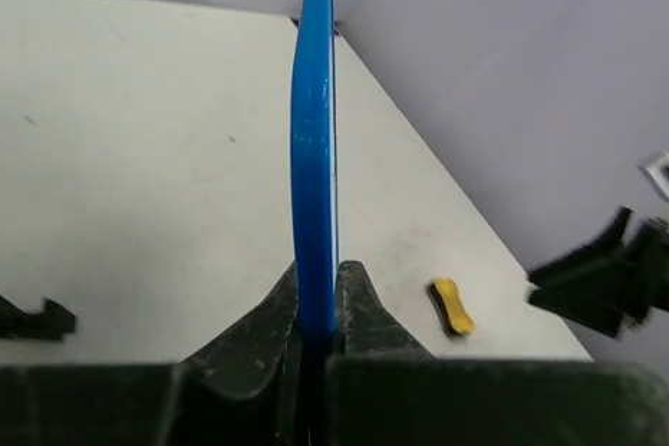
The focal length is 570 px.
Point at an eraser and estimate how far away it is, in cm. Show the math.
Pixel: (450, 306)
Endpoints: (437, 279), (463, 336)
Span in pixels = sqrt((463 - 437)**2 + (336 - 279)**2) = 63 px
Actual span ~ 7.4 cm
Depth = focal length * actual span / span in pixels = 570 * 7.4 / 63 = 67.0 cm
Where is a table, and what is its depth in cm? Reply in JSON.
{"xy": [118, 174], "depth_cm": 49.7}
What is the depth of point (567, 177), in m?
0.861
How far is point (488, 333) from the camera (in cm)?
71.2
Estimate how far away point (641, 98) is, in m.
0.787
